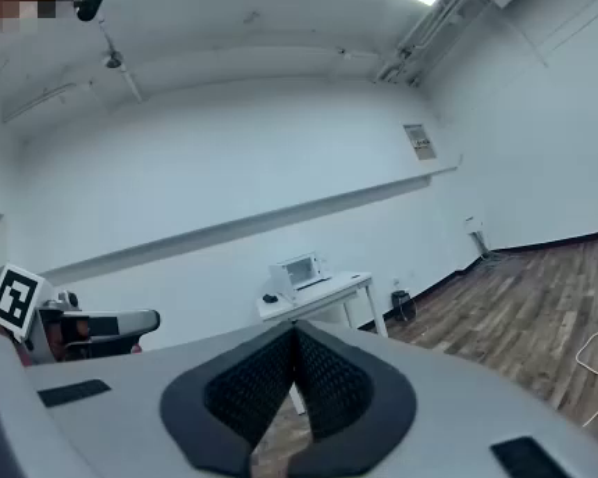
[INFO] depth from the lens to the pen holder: Not in view
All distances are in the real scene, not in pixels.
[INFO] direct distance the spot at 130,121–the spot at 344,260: 266 centimeters
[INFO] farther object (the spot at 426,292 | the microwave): The spot at 426,292
